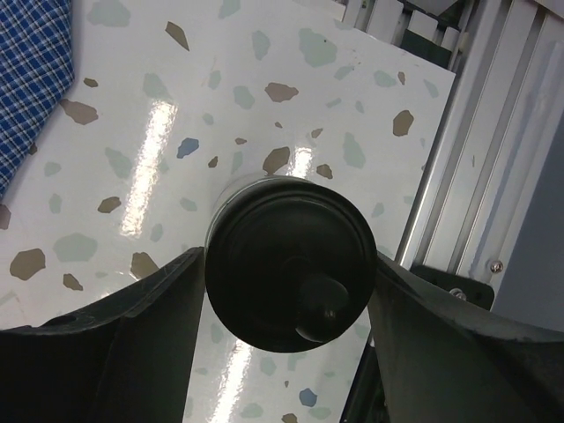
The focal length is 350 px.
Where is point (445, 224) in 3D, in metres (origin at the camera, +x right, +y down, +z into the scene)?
(0.115, 0.005, 0.254)

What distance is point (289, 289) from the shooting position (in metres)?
0.12

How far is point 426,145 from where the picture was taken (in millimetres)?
245

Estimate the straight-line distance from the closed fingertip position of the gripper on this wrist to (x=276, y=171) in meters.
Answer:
0.09

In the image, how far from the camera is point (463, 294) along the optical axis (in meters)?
0.25

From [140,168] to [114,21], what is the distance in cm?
8.5

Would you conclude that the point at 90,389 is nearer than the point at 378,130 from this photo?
Yes

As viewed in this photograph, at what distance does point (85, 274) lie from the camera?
0.21 meters

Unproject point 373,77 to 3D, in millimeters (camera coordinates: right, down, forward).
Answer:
(56, -94, 231)

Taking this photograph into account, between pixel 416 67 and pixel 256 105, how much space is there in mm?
115

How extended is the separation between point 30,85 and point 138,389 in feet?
0.58

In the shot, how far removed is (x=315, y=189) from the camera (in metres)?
0.13

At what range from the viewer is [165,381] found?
10.3cm

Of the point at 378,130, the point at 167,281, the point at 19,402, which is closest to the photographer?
the point at 19,402

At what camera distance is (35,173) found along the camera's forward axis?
198mm

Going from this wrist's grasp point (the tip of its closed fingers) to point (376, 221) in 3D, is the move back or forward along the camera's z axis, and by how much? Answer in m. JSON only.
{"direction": "forward", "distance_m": 0.095}

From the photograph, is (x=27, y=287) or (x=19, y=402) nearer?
(x=19, y=402)

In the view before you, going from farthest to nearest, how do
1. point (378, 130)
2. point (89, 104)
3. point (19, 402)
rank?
point (378, 130) → point (89, 104) → point (19, 402)

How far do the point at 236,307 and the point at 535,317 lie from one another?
0.895ft

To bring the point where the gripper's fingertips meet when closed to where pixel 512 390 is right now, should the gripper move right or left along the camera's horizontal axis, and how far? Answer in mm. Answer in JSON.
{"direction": "right", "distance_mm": 39}

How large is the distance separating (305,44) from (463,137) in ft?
0.43

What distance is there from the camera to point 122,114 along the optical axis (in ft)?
0.67

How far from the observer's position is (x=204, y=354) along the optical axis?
231 mm

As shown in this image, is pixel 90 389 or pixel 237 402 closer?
pixel 90 389

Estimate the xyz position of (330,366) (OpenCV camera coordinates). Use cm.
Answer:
(3.0, 10.8, 25.1)

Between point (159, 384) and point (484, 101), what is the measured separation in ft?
0.88

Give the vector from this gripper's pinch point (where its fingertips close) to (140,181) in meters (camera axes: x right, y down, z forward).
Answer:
(-0.089, -0.039, 0.061)
